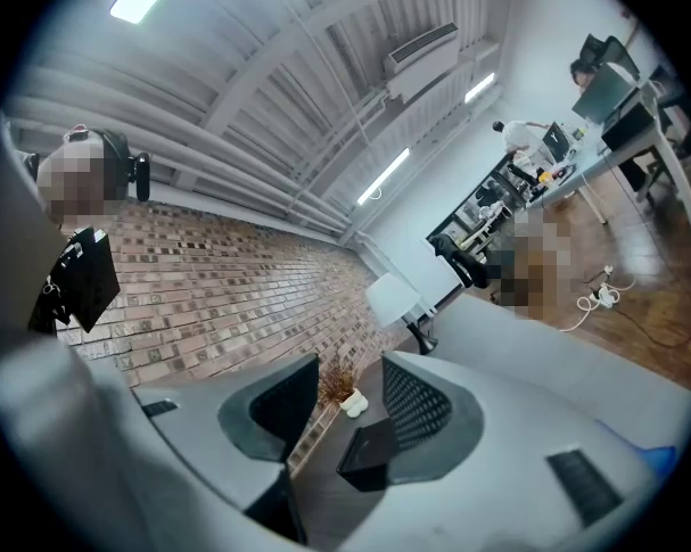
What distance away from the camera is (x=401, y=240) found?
11.786ft

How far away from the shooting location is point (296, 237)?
216.4 cm

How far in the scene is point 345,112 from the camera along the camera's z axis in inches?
64.33

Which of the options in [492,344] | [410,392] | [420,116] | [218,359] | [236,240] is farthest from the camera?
[420,116]

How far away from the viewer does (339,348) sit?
1.22 metres

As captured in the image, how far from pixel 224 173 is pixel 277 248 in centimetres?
81.3

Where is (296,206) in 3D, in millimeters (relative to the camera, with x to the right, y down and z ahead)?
(-626, -880, 2042)

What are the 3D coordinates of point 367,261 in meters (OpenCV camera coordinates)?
(0.500, -0.342, 3.924)

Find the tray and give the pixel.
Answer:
(369, 445)

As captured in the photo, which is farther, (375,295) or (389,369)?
(375,295)

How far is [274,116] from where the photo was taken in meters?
1.27

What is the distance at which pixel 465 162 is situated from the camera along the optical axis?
111.73 inches

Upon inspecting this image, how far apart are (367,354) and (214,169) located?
76.98 inches

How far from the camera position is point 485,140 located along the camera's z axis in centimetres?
253.9

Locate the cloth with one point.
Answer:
(658, 453)

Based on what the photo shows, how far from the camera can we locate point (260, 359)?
2.418 feet

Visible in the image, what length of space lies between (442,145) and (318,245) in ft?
10.36

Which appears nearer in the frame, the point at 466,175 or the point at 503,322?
the point at 503,322

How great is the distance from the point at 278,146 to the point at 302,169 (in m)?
0.44
